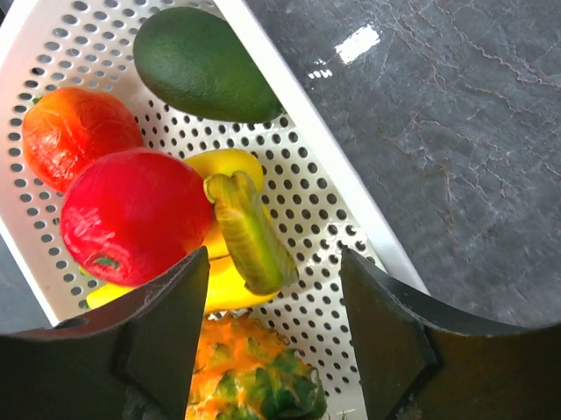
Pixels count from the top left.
Is the pineapple at pixel (248, 376) within a radius of 0.05 m around the gripper fingertips? (Y/N)
N.
The white basket at pixel (68, 43) sideways from the fingers: how far? Tell me briefly.
Something like 0.128 m to the left.
From the tips of the fingers, how far is it to the avocado at pixel (194, 63)? Answer in a sentence.
That's about 0.116 m.
After a 0.07 m push forward along its pointing axis, is the end effector still shy of the white basket at pixel (68, 43)? (Y/N)
Y.
